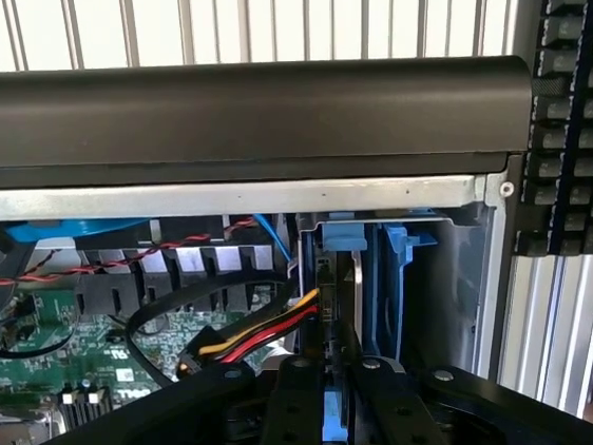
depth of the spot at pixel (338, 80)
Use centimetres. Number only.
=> 13.2
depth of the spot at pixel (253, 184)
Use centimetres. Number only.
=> 13.9
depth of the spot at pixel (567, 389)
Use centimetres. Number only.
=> 37.1
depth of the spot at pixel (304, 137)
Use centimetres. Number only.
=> 13.3
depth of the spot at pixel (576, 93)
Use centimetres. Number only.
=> 26.8
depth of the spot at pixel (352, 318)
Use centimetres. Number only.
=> 17.4
